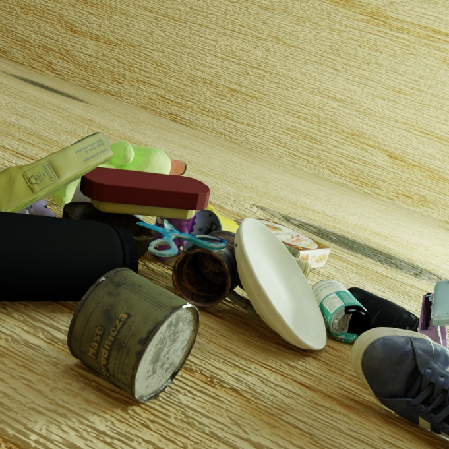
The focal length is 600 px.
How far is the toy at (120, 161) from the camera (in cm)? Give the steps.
Opposite edges: (52, 199), (183, 162)
Actual size across the view ≈ 22.5 cm
Size in pixels = √((183 - 52)² + (199 - 162)²) = 136 px
Depth = focal length · actual size / size in pixels = 600 · 22.5 / 136 = 99.3 cm
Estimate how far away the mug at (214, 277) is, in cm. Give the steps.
Opposite edges: (183, 251), (255, 312)
Actual size across the view ≈ 12.1 cm
Size in pixels = √((255 - 183)² + (312 - 251)²) = 94 px
Depth = focal length · actual size / size in pixels = 600 · 12.1 / 94 = 77.2 cm
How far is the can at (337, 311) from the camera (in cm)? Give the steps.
Opposite edges: (313, 285), (359, 334)
Actual size across the view ≈ 9.1 cm
Size in pixels = √((359 - 313)² + (334 - 285)²) = 67 px
Depth = focal length · actual size / size in pixels = 600 · 9.1 / 67 = 81.5 cm
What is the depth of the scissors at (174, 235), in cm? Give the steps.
Opposite edges: (147, 247), (227, 242)
Actual size across the view ≈ 9.8 cm
Size in pixels = √((227 - 147)² + (247 - 242)²) = 80 px
Depth = focal length · actual size / size in pixels = 600 · 9.8 / 80 = 73.5 cm
